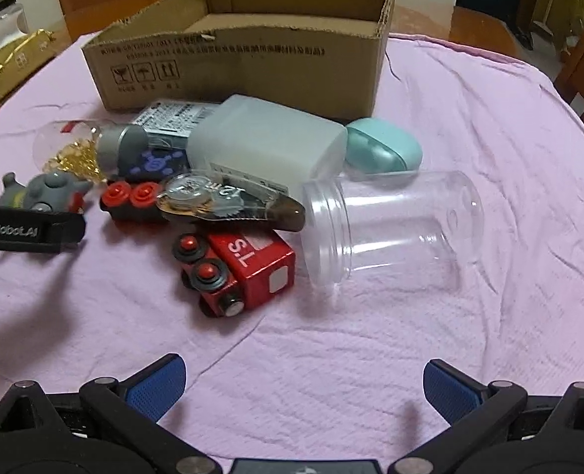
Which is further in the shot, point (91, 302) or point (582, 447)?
point (91, 302)

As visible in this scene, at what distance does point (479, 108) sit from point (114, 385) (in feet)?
1.124

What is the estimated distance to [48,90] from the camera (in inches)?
14.80

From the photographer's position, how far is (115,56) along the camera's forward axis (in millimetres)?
260

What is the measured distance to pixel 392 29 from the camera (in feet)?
1.403

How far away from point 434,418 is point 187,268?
0.460 feet

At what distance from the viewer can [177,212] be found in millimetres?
185

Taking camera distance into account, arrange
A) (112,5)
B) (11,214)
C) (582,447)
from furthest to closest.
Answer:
(112,5) > (11,214) > (582,447)

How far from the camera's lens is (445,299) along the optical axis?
18.5cm

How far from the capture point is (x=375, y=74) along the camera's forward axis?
238 millimetres

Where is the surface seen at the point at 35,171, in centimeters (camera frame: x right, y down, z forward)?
(-23.0, -6.5, 27.2)

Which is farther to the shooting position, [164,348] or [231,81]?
[231,81]

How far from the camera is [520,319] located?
173 mm

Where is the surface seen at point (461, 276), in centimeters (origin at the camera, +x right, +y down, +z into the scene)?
(9.5, 2.1, 19.3)

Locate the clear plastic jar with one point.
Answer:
(393,227)

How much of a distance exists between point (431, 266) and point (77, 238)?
0.211 metres

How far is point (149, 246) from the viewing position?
21.4cm

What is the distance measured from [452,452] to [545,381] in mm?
146
